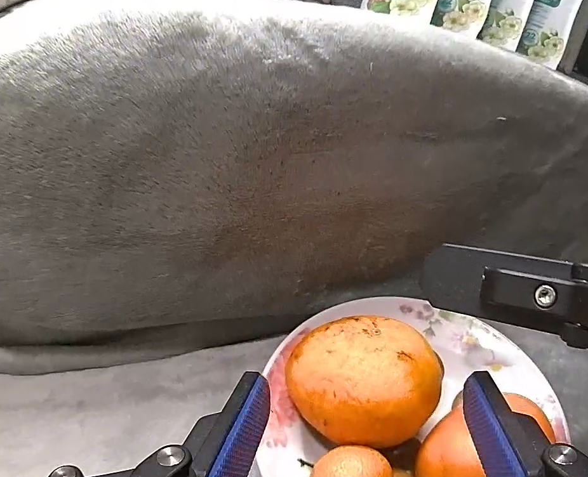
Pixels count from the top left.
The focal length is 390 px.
From where the picture was taken, the spot at (550,409) is about one hundred seventy-eight millimetres away.
From where the picture was taken, the spot at (174,212) is about one hundred sixty-seven millimetres away.
From where the picture was taken, the spot at (565,316) is about seventy-three millimetres away.
From where the picture was taken, the spot at (115,155) is about one hundred forty-six millimetres away.
From where the picture was taken, the spot at (540,0) is about three hundred thirty-five millimetres away.
From where the picture was taken, the spot at (167,39) is about one hundred thirty-four millimetres away.
